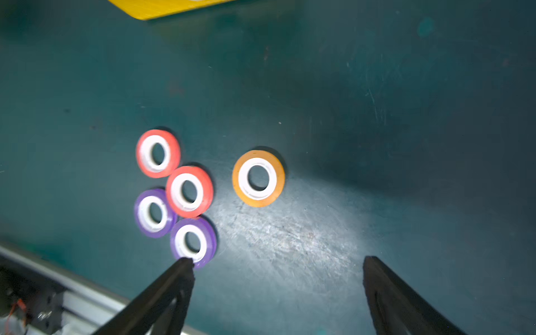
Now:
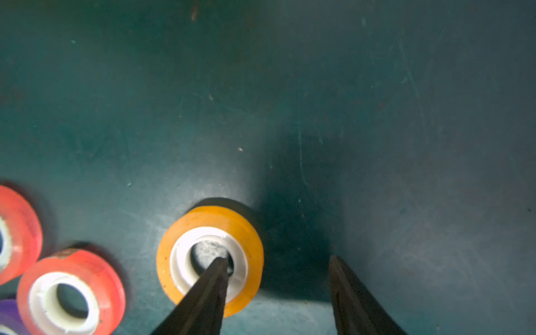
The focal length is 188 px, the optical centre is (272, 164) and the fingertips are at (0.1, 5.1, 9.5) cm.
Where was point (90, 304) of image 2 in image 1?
[198, 192]
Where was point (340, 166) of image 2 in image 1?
[330, 136]
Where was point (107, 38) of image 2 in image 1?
[224, 66]
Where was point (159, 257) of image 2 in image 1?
[234, 171]
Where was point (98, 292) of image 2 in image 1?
[203, 186]
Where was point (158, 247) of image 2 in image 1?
[234, 166]
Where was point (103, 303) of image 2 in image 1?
[204, 192]
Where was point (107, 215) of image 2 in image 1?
[210, 150]
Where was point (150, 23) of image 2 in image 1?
[245, 60]
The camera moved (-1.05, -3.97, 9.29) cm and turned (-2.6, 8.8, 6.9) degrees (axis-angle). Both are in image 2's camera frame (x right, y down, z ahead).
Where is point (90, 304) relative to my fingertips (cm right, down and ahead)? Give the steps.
Same point in image 1: (198, 192)
Lens distortion: small
Without the rotation = (198, 192) rotated by (2.6, -8.8, -6.9) degrees = (167, 196)
Shift in y = 196 - 304 = -108 px
Pixels from centre = 196 - 164 = 32 px
Depth = (focal length * move down - pixels from centre * move ahead) / shift = (188 * (-3.97) - 32 * 9.29) / (-108) = (-746.36 - 297.28) / (-108) = -1043.64 / (-108) = 9.7 cm
Right of the camera ≈ -9.5 cm
Down from the camera ≈ 6.7 cm
Offset = (right, down, depth) - fingertips = (-9.5, 6.7, 9.7) - (0.1, 5.1, 9.5) = (-9.6, 1.6, 0.2) cm
Between the fingers? no
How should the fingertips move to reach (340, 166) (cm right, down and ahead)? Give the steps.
Same point in image 1: (330, 136)
Lens distortion: small
Without the rotation = (330, 136) rotated by (2.6, -8.8, -6.9) degrees = (296, 123)
Shift in x = 296 - 340 = -44 px
Pixels from centre = 296 - 272 = 24 px
Depth = (focal length * move right - pixels from centre * move ahead) / shift = (188 * (-1.05) - 24 * 9.29) / (-44) = (-197.4 - 222.96) / (-44) = -420.36 / (-44) = 9.6 cm
Right of the camera = (x - centre x) * depth / focal length = (340 - 272) * 9.6 / 188 = 3.5 cm
Down from the camera = (y - centre y) * depth / focal length = (166 - 164) * 9.6 / 188 = 0.1 cm
Offset = (right, down, depth) - fingertips = (3.5, 0.1, 9.6) - (0.1, 5.1, 9.5) = (3.4, -5.0, 0.1) cm
Between the fingers? no
